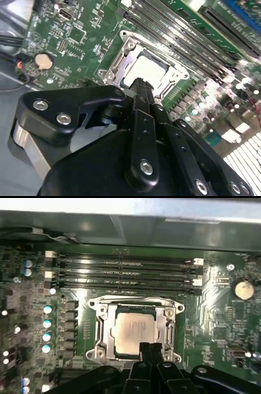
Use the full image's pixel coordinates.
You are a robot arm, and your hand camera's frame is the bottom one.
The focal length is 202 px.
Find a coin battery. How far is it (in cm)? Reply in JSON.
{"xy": [242, 288], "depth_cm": 21.1}
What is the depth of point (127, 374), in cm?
10.8
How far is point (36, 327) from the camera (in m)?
0.22
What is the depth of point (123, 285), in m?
0.21
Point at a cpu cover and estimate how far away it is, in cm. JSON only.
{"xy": [105, 325], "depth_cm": 21.0}
